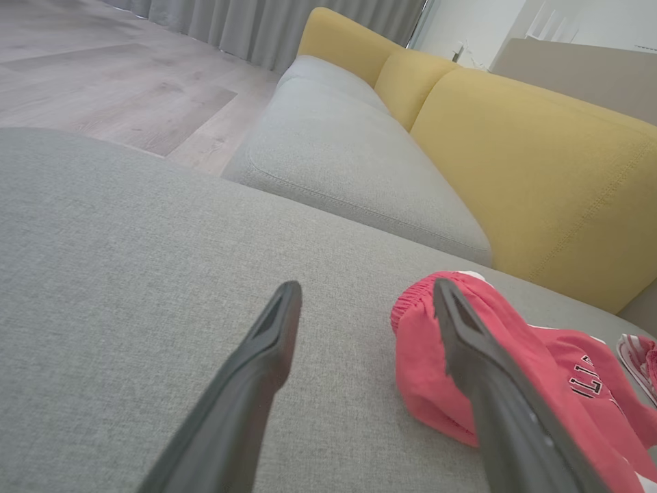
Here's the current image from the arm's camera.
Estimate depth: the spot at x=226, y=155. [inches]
55.2 in
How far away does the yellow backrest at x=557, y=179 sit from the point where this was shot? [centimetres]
63.7 cm
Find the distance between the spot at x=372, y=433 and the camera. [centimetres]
19.3 cm
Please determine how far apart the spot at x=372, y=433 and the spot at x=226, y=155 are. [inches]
53.9 in
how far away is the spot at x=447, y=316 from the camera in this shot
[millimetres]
89 mm
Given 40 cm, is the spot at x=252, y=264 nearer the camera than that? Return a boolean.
True
